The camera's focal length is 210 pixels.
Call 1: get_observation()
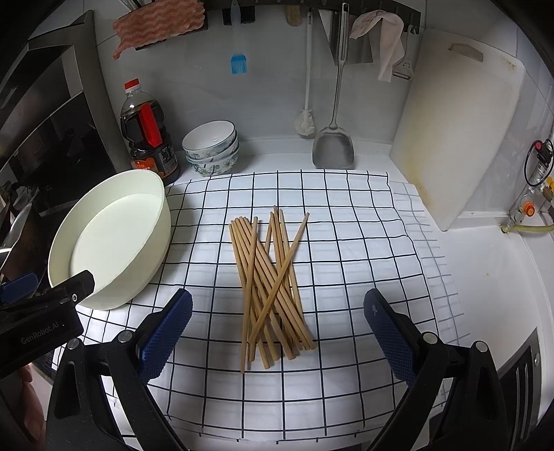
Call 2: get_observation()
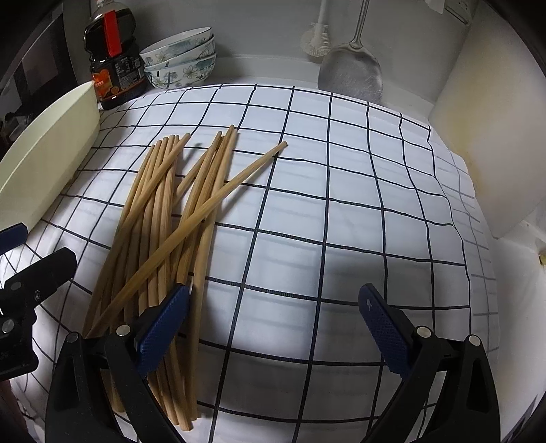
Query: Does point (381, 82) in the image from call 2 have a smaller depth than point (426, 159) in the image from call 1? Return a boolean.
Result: True
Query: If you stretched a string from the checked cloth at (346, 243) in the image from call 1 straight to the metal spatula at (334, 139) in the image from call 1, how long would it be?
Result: 224 millimetres
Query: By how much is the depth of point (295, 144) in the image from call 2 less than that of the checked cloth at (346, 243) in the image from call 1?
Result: 146 millimetres
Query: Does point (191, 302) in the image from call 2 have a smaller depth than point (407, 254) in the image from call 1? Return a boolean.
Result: True
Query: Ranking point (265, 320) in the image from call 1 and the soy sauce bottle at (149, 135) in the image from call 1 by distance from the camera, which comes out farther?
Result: The soy sauce bottle at (149, 135) in the image from call 1
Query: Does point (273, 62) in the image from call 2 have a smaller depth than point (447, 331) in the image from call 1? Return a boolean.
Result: False
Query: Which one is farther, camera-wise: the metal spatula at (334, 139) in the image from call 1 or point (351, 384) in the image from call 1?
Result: The metal spatula at (334, 139) in the image from call 1
